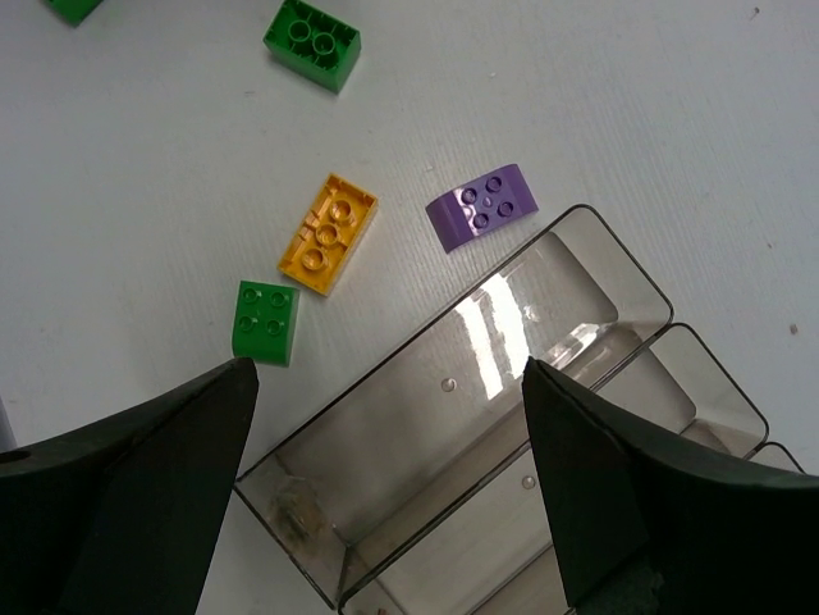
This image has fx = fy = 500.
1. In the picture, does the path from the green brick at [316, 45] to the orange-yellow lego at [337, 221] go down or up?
down
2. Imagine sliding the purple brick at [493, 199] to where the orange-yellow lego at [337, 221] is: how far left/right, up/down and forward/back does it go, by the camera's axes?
9.1 cm to the left, then 1.3 cm down, then 0.3 cm back
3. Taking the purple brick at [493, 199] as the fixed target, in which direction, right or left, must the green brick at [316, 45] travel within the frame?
right
